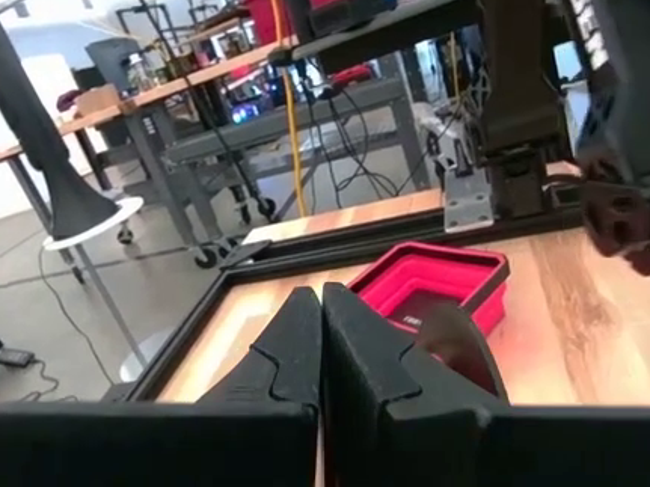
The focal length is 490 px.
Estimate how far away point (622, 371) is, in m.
0.318
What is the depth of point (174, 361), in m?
0.519
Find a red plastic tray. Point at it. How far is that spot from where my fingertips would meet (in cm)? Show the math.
Where the fingertips would meet: pixel (322, 305), depth ~ 11.0 cm
Red plastic tray: pixel (426, 276), depth ~ 45.5 cm
Forward = object depth - fingertip depth = 45.5 - 11.0 = 34.5 cm
Right of the fingertips ~ 12.9 cm
Down from the fingertips ~ 3.3 cm
Total distance = sqrt(forward**2 + right**2 + down**2) = sqrt(34.5**2 + 12.9**2 + 3.3**2) = 37.0 cm
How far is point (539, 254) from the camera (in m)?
0.467
